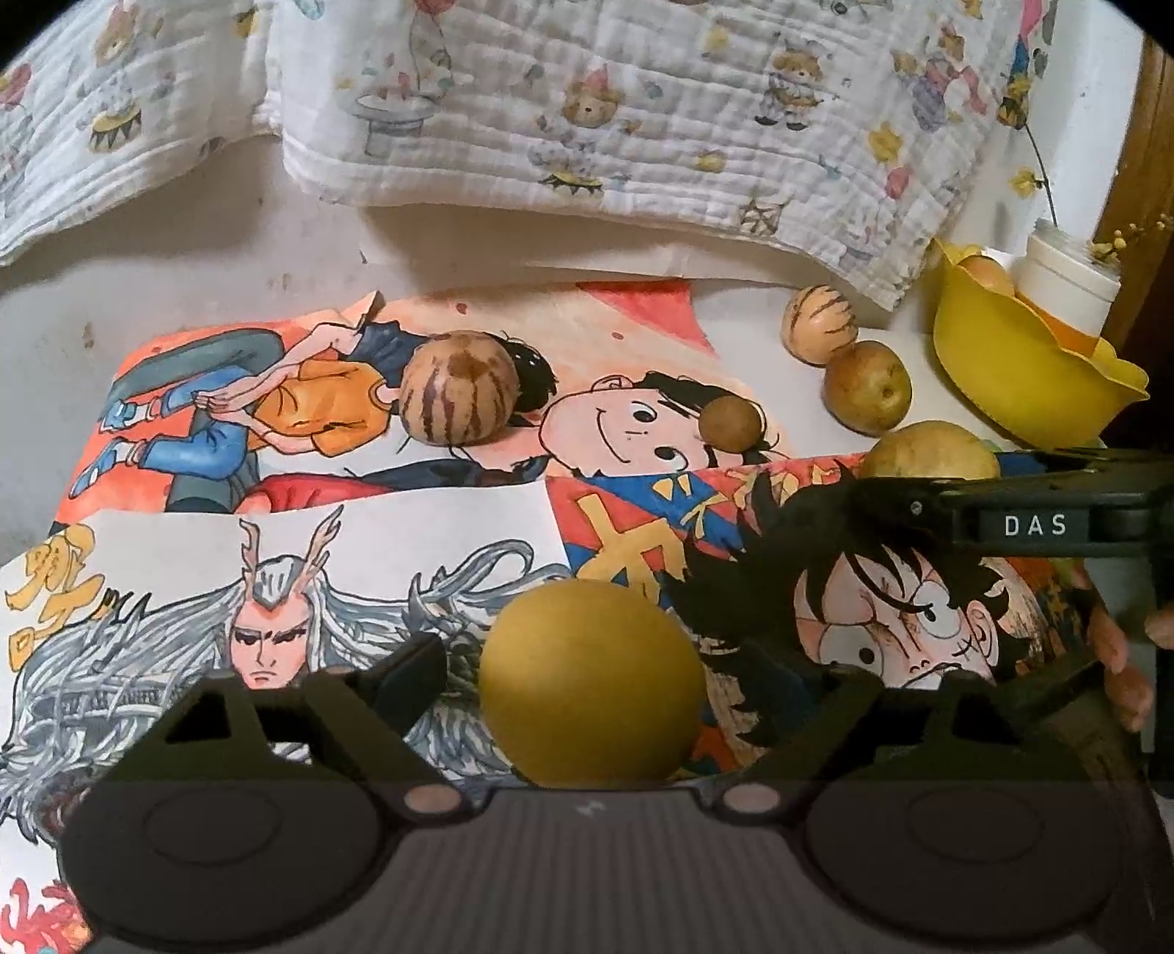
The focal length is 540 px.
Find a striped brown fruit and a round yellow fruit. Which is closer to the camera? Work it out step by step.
Striped brown fruit: pixel (459, 390), depth ≈ 20.9 cm
Round yellow fruit: pixel (591, 687), depth ≈ 11.2 cm
Comparison: 11.2 < 20.9
Answer: round yellow fruit
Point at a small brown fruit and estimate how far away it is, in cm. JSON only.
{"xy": [731, 424], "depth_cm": 24.7}
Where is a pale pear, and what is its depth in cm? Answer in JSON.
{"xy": [929, 452], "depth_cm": 21.5}
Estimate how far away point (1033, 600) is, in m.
0.21
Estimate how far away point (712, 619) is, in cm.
19.1
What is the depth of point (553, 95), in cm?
20.3
